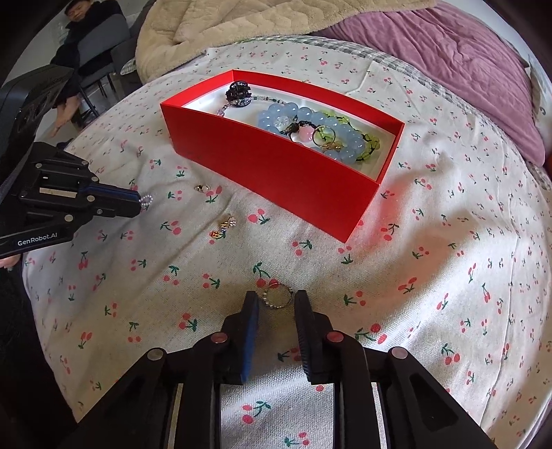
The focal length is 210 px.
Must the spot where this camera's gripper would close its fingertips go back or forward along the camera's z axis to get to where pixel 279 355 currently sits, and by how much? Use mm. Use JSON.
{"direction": "back", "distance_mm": 33}

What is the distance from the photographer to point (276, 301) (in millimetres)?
120

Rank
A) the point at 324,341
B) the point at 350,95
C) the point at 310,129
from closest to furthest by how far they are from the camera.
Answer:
1. the point at 324,341
2. the point at 310,129
3. the point at 350,95

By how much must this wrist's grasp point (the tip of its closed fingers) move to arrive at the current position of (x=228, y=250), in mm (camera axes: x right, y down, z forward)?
(-32, -32, 5)

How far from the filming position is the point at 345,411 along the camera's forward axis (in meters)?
0.044

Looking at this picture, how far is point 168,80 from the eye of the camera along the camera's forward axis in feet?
0.985

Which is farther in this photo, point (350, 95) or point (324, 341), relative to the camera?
point (350, 95)

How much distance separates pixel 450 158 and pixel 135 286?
33.0 centimetres

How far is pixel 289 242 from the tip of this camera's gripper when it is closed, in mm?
38

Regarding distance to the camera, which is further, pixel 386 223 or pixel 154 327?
pixel 386 223

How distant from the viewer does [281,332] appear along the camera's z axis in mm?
107

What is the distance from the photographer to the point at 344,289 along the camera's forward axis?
119 mm

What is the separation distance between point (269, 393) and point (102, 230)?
17.5 cm

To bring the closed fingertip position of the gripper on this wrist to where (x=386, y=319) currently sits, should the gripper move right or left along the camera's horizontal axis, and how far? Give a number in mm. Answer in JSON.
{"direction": "right", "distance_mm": 53}

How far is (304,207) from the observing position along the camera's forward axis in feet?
0.434

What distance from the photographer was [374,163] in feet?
0.383

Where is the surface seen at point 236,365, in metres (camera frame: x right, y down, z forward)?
(-0.015, 0.044, 0.067)

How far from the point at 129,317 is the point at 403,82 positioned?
0.453 m

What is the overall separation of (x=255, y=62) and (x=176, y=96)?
0.264 meters

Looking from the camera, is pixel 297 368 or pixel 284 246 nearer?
pixel 297 368

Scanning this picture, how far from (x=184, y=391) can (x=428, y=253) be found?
15.4 cm

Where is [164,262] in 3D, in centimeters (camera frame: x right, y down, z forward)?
(-7.4, 1.3, 12.7)

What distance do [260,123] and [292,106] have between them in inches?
1.16

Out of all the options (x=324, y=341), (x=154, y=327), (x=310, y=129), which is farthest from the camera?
(x=310, y=129)

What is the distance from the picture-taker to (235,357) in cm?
7.1

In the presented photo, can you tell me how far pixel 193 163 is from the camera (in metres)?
0.170

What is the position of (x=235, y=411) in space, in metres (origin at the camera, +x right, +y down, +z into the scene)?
(-0.021, 0.086, 0.082)
